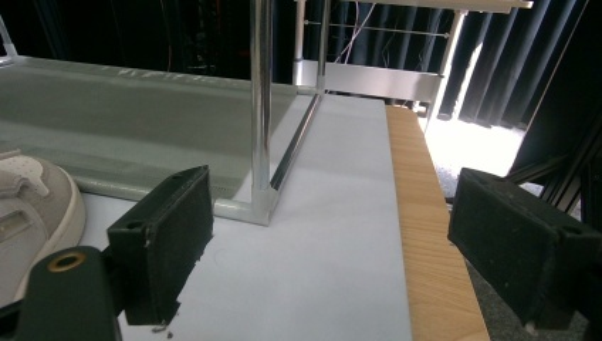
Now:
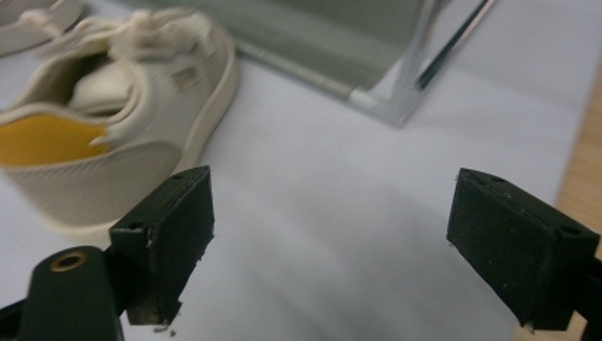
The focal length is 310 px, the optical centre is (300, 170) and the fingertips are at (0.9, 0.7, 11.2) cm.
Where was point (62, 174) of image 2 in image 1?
out of view
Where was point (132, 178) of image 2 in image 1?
out of view
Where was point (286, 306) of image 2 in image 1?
out of view
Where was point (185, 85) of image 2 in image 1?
[9, 233]
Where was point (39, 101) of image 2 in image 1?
out of view
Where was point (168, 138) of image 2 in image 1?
out of view
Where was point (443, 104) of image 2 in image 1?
[297, 198]
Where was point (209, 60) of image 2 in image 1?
[44, 201]
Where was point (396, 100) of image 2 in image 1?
[257, 200]
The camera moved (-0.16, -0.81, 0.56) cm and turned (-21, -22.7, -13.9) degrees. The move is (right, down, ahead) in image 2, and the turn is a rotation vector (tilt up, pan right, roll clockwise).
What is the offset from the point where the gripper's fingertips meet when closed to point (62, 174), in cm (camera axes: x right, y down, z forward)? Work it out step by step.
Match in image 1: out of view, so can't triangulate
Depth by eye ≈ 10.4 cm
Right of the camera = (x - centre x) · depth / focal length = (62 - 300) · 10.4 / 310 = -8.0 cm
Down from the camera = (y - centre y) · depth / focal length = (174 - 170) · 10.4 / 310 = 0.1 cm
From the fingertips = (right, down, depth) - fingertips = (-8.0, 0.1, 10.4) - (0.9, 0.7, 11.2) = (-8.9, -0.6, -0.8) cm
Between the fingers? no
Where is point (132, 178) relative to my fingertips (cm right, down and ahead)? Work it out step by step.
Match in image 1: out of view, so can't triangulate
Depth by eye ≈ 12.3 cm
Right of the camera = (x - centre x) · depth / focal length = (132 - 300) · 12.3 / 310 = -6.7 cm
Down from the camera = (y - centre y) · depth / focal length = (178 - 170) · 12.3 / 310 = 0.3 cm
From the fingertips = (right, down, depth) - fingertips = (-6.7, 0.3, 12.3) - (0.9, 0.7, 11.2) = (-7.6, -0.4, 1.1) cm
Between the fingers? no
